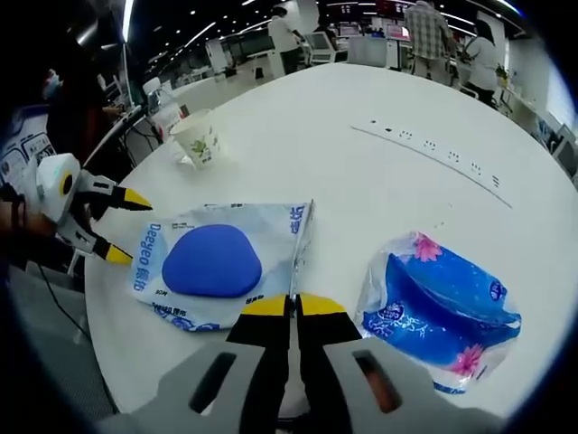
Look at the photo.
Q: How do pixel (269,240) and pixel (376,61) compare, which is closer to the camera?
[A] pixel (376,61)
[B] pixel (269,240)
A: B
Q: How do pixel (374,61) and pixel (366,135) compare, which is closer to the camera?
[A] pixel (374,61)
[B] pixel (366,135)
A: B
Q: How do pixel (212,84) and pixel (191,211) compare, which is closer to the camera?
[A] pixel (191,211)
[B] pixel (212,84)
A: A
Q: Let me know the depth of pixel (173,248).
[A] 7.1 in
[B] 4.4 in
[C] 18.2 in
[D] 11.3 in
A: A
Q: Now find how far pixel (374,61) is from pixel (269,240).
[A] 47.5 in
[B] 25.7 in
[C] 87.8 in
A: C
